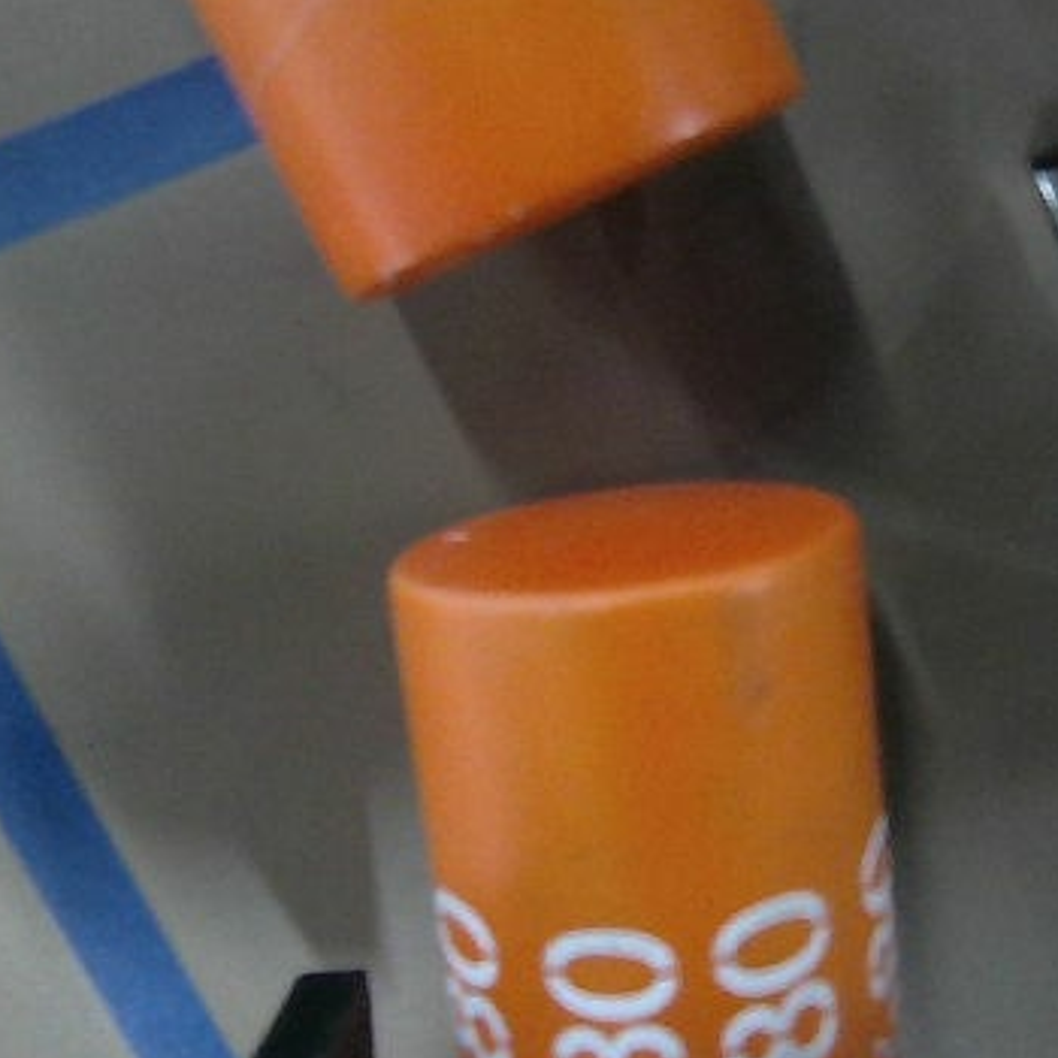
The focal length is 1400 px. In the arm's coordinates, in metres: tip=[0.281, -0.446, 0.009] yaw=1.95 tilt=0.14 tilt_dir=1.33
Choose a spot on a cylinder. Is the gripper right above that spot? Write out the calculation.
Cylinder: pixel (639, 660)
Going straight down, the gripper lands at: (805, 985)
Error right in the picture ≈ -0.020 m
Error up in the picture ≈ 0.051 m
Picture right, in the arm's axes = (cos(yaw), sin(yaw)) = (cos(1.95), sin(1.95)) = (-0.370, 0.929)
Picture up, in the arm's axes = (-sin(yaw), cos(yaw)) = (-0.929, -0.370)
Move = error right × picture right + error up × picture up = -0.020 × (-0.370, 0.929) + 0.051 × (-0.929, -0.370) = (-0.040, -0.037) m
Target = tip + move = (0.281, -0.446) + (-0.040, -0.037) = (0.241, -0.483) m
Distance to move = √((-0.040)² + (-0.037)²) = 0.054 m
Lined up (within 0.02 m)? 0.054 ≥ 0.02, so no
